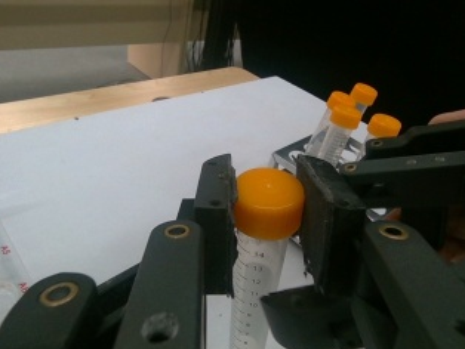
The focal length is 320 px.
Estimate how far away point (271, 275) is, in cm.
9.8
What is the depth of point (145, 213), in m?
0.285
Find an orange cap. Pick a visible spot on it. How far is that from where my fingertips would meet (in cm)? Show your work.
Where the fingertips would meet: pixel (259, 183), depth ≈ 11.2 cm
Orange cap: pixel (270, 201), depth ≈ 8.2 cm
Forward = object depth - fingertip depth = 8.2 - 11.2 = -3.0 cm
Right of the fingertips ≈ 0.0 cm
Down from the fingertips ≈ 0.4 cm
Total distance = √(forward² + right² + down²) = √((-3.0)² + 0.0² + 0.4²) = 3.0 cm
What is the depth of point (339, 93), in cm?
25.6
